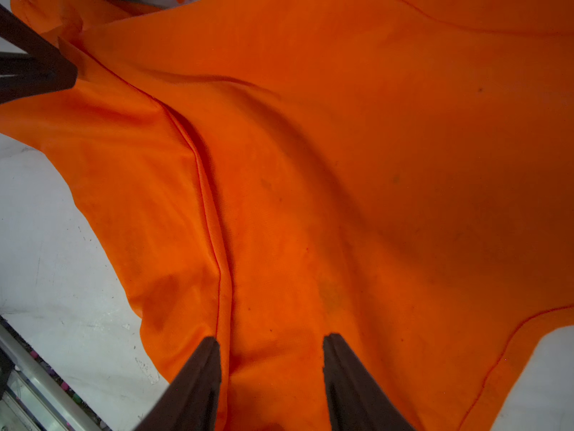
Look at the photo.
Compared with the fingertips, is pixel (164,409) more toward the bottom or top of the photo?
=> bottom
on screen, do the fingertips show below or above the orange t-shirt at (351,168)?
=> below
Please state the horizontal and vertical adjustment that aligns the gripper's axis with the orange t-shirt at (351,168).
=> right: 5.7 cm, then up: 3.6 cm
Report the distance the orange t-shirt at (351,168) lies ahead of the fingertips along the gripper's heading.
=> 10.7 cm
